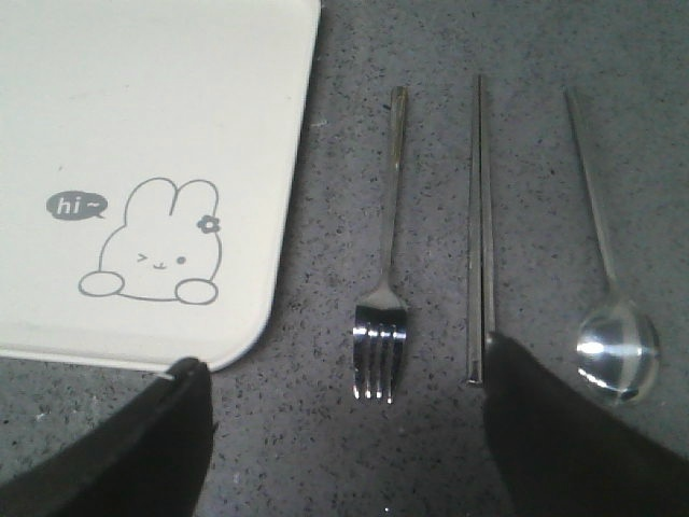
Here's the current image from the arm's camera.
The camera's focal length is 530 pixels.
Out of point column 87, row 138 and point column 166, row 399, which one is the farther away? point column 87, row 138
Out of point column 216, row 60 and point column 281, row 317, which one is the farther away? point column 216, row 60
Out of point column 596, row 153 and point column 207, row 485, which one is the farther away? point column 596, row 153
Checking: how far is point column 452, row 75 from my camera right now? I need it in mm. 325 millimetres
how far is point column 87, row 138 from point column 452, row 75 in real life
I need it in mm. 217 millimetres
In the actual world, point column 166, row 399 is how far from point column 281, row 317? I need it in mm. 162 millimetres
